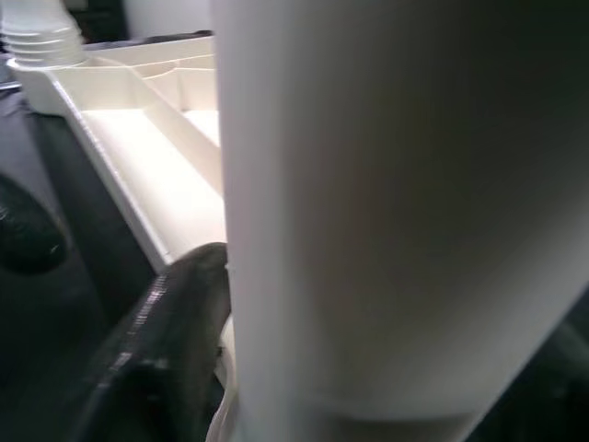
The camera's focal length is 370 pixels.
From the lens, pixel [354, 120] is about 3.9 centimeters away.
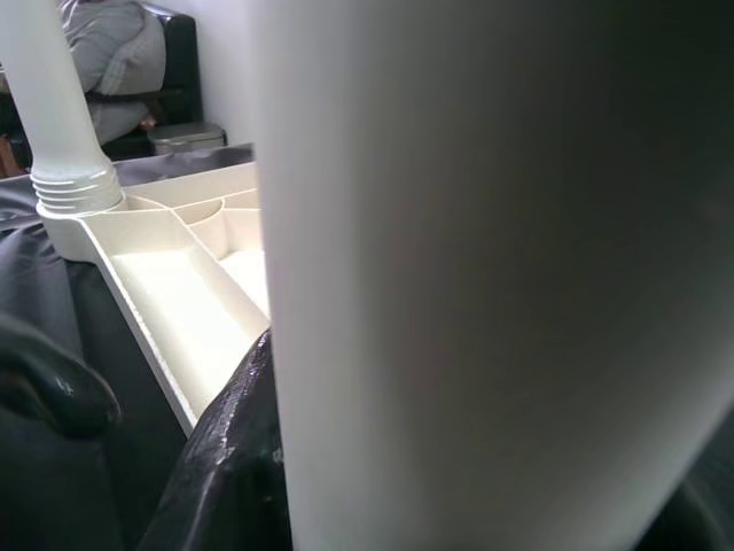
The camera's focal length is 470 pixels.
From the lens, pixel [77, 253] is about 31.2 centimeters away.
